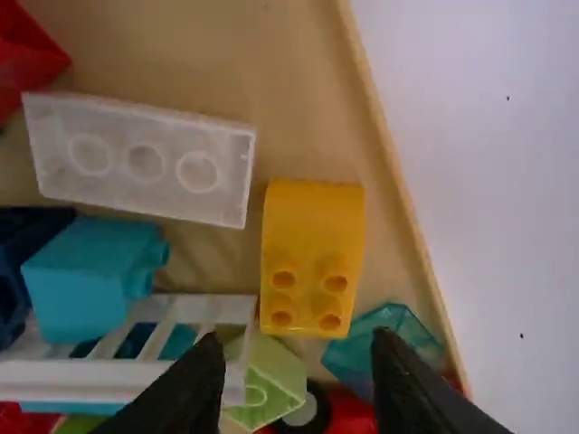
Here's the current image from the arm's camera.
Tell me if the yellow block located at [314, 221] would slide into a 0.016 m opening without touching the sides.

No.

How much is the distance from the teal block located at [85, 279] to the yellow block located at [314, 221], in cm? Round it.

Roughly 7 cm.

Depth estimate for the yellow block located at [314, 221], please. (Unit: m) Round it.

Roughly 0.11 m from the viewpoint.

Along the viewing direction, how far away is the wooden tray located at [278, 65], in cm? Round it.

Looks like 10 cm.

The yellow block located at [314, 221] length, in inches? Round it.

About 2 in, I think.

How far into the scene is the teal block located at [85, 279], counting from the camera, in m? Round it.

Around 0.10 m.

